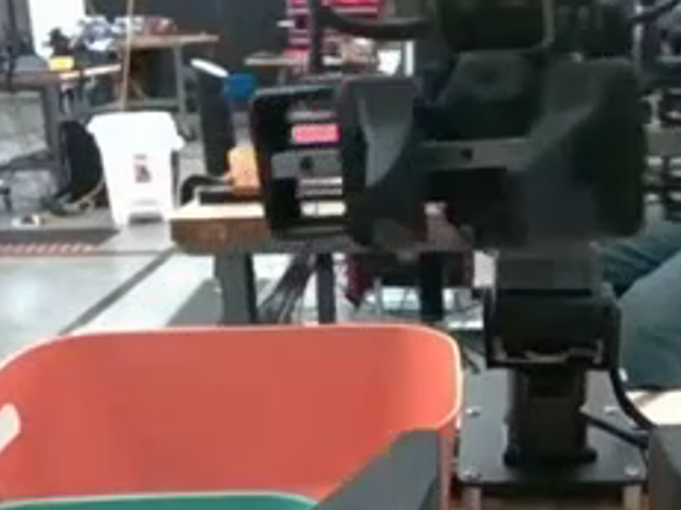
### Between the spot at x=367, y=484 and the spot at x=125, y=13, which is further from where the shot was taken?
spot at x=125, y=13

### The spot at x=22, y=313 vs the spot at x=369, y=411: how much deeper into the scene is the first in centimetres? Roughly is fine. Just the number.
332

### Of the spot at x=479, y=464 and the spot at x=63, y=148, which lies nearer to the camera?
spot at x=479, y=464

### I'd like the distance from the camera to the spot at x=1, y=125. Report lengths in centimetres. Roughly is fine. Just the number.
579

